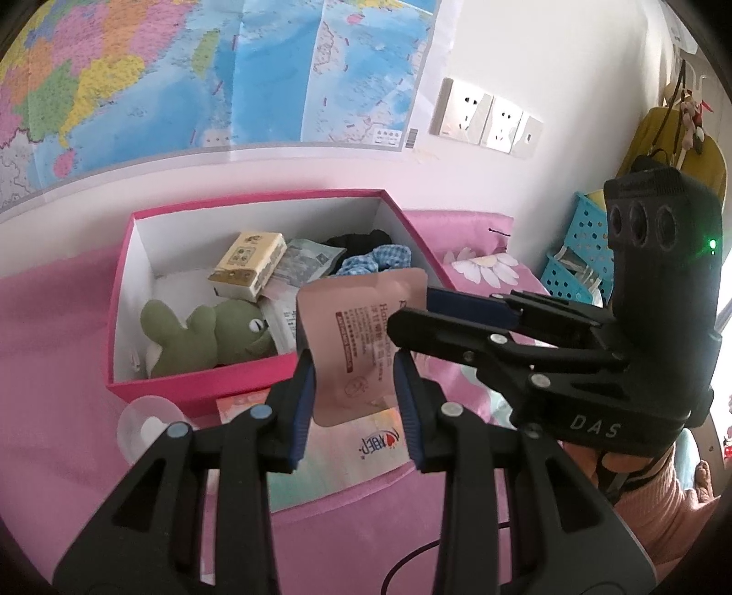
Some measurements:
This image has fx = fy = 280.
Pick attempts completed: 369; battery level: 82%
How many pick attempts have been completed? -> 369 pick attempts
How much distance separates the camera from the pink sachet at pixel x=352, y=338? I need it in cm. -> 12.1
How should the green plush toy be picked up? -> Grip it gently around its soft body and lift it straight up, clear of the sides of the box.
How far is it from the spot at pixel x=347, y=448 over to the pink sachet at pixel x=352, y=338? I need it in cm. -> 9.4
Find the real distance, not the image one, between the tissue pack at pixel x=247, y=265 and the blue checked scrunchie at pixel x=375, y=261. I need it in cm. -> 12.3
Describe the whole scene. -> A black gripper holds a pinkish-brown packet in front of an open white box with a pink rim, which contains a green plush toy and other small items. The box sits on a pink cloth with a colourful map on the wall behind it. Wall sockets and blue baskets are visible toward the right.
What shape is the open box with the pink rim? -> Rectangular
